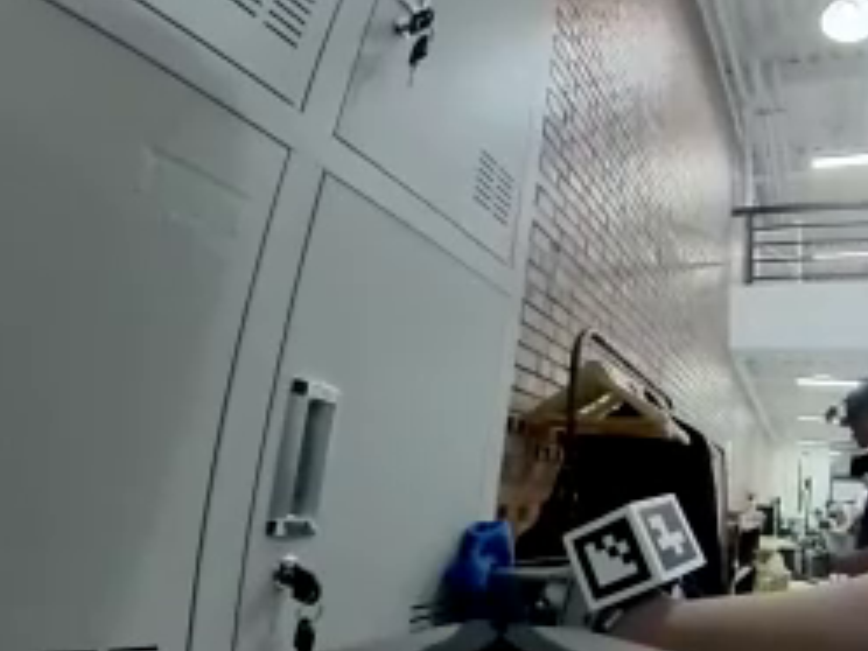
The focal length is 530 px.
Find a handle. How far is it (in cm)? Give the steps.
Pixel: (309, 404)
Edge pixels: (290, 536), (315, 384)
Size in pixels = sqrt((315 - 290)^2 + (536 - 384)^2) = 154 px
Real size: about 10.4 cm
Distance from the camera = focal length * real size / size in pixels = 530 * 10.4 / 154 = 35.8 cm
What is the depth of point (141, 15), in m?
0.226
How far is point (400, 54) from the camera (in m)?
0.408
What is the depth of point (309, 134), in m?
0.335
